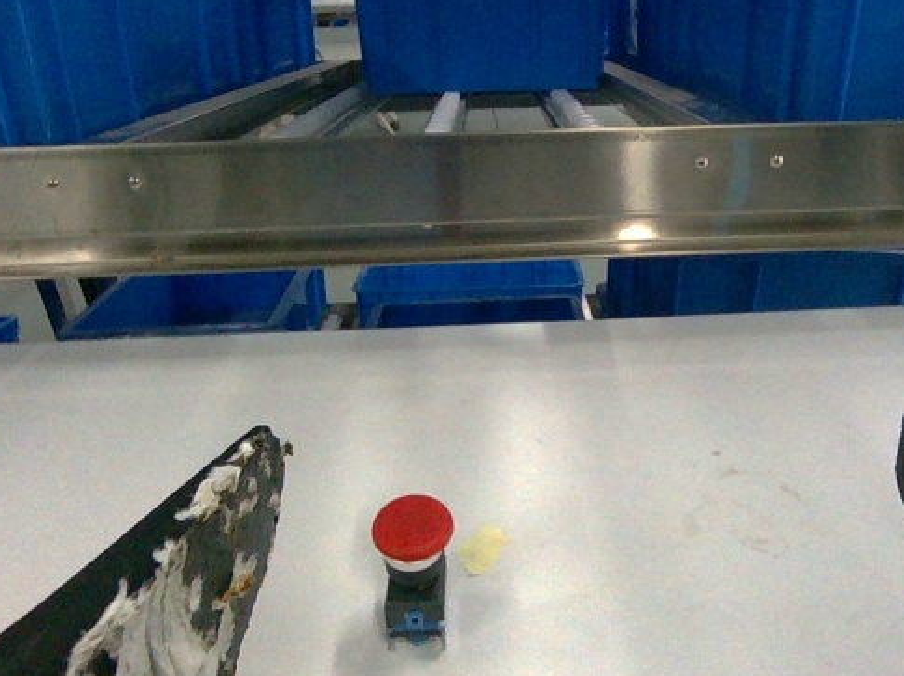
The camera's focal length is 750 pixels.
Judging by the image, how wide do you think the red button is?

3.7 centimetres

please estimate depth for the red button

34.7 centimetres

